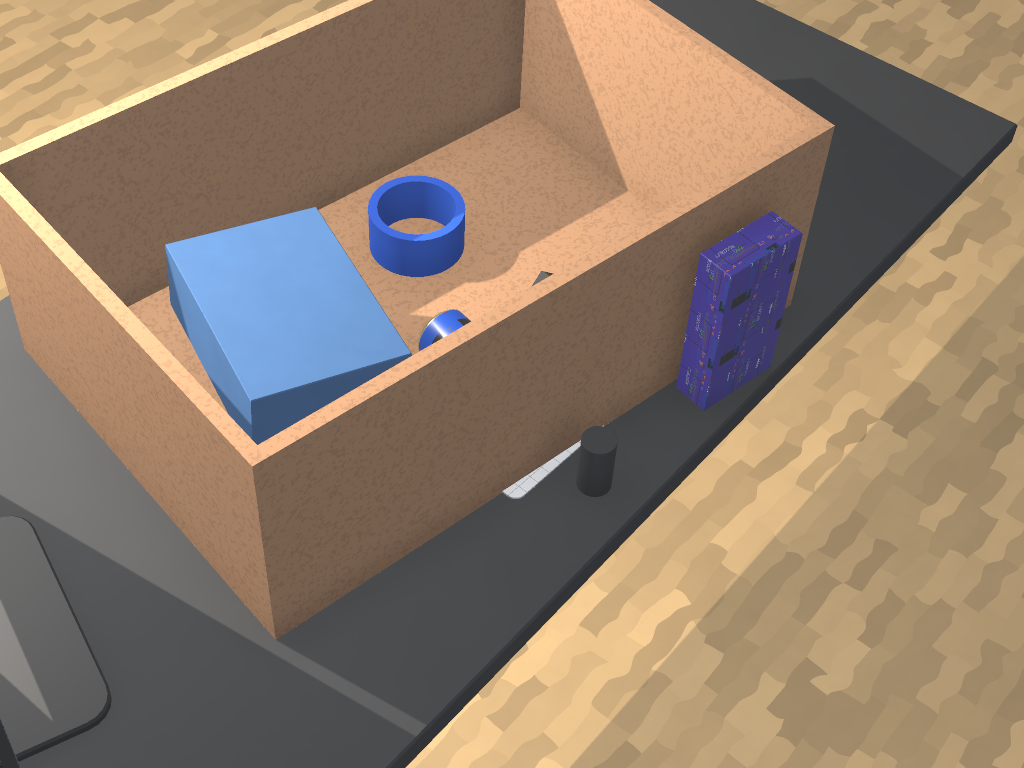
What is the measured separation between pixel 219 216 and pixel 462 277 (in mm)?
238

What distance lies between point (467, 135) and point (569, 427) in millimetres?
436

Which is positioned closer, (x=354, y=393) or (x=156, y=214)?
(x=354, y=393)

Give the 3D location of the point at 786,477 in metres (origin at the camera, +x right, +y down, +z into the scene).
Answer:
(0.437, 0.149, 2.485)

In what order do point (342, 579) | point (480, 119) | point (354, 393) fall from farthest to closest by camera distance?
point (480, 119) → point (342, 579) → point (354, 393)

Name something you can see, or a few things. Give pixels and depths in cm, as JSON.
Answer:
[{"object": "cylinder", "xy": [596, 461], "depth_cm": 130.5}]

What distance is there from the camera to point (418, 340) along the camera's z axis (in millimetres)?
1451

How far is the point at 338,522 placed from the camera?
1190 mm

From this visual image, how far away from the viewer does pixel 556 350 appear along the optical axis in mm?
1254

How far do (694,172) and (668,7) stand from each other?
0.40 meters

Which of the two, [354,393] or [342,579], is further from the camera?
[342,579]

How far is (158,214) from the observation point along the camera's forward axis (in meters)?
1.42

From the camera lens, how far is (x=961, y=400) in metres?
2.61

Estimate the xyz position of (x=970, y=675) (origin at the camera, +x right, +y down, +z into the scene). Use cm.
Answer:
(66.3, 42.1, 225.4)

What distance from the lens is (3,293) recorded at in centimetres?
268.6

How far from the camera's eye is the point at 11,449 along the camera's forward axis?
1350mm

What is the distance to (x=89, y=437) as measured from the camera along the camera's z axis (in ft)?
4.47

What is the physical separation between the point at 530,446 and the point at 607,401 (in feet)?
0.30
